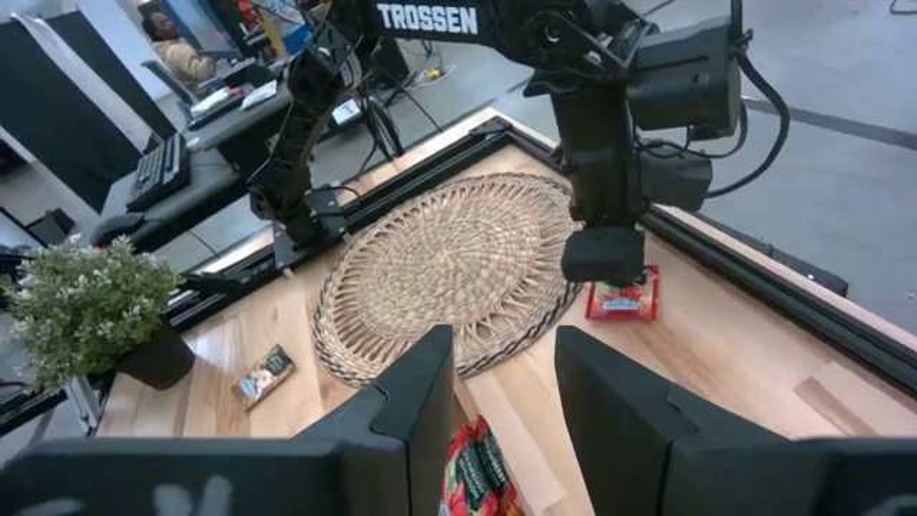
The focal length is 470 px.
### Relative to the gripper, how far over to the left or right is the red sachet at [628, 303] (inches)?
Looks like 5.7 in to the right.

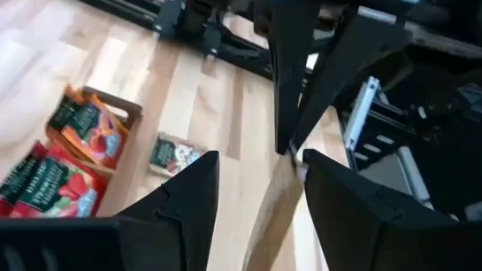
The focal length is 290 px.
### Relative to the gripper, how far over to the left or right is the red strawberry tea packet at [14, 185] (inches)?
Looks like 7.6 in to the left.

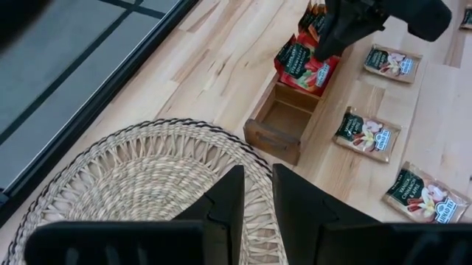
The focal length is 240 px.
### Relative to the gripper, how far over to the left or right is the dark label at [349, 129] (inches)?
Looks like 5.8 in to the right.

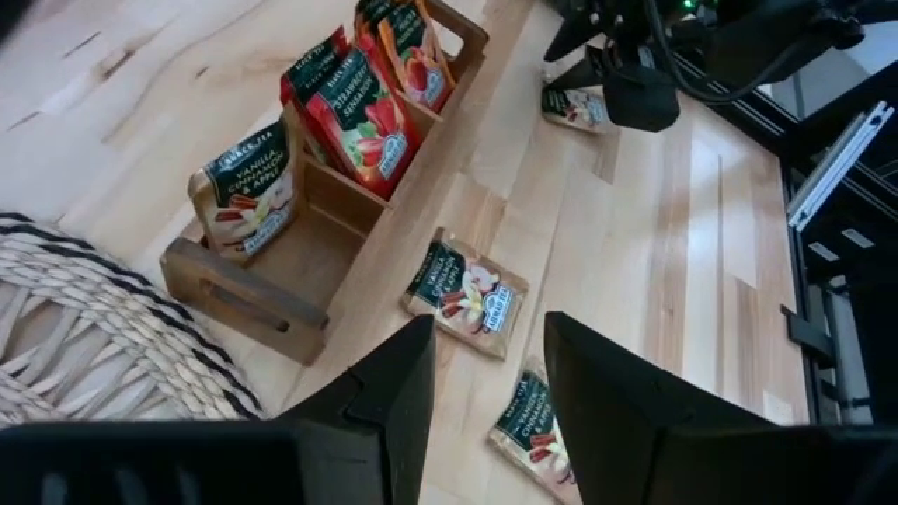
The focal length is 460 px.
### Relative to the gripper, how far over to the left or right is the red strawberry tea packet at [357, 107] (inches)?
Looks like 2.4 in to the left.

